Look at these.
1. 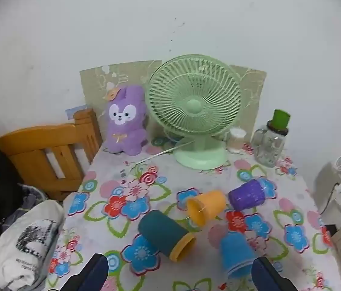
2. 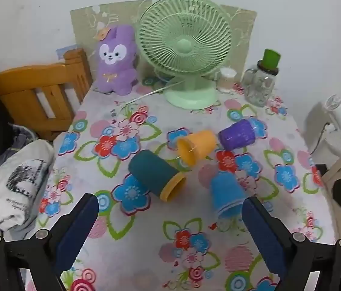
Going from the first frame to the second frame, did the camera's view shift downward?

yes

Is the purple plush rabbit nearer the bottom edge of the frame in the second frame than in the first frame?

no

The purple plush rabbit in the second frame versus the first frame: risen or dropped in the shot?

risen

